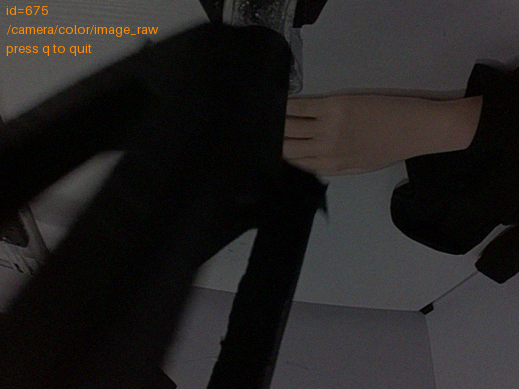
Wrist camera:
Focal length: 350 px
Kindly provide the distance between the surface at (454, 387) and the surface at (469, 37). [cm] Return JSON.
{"result_cm": 61.9}

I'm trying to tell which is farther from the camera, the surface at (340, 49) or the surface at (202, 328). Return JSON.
{"result": "surface at (202, 328)"}

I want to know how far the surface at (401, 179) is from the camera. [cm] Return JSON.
{"result_cm": 34.8}

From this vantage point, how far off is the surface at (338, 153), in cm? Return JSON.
{"result_cm": 27.9}

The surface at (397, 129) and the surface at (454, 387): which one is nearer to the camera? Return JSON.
{"result": "surface at (397, 129)"}

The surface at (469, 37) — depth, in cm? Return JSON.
{"result_cm": 22.2}

